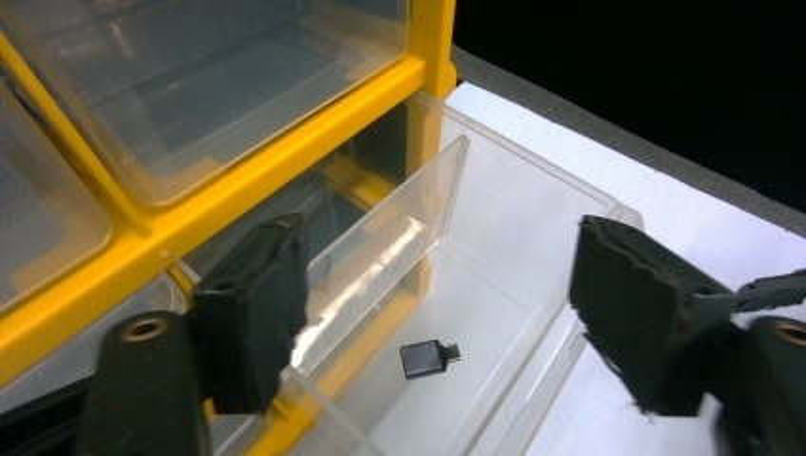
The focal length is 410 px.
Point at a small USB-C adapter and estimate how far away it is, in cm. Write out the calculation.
Pixel: (426, 356)
Endpoints: (404, 363), (458, 351)
Size in pixels = √((458 − 404)² + (363 − 351)²) = 55 px
True size ≈ 2.6 cm
Depth = focal length × true size / size in pixels = 410 × 2.6 / 55 = 19.4 cm
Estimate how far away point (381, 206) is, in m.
0.148
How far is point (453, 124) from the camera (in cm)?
18.0
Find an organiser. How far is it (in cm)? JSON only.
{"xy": [54, 223], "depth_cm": 9.5}
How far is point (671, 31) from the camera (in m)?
0.618
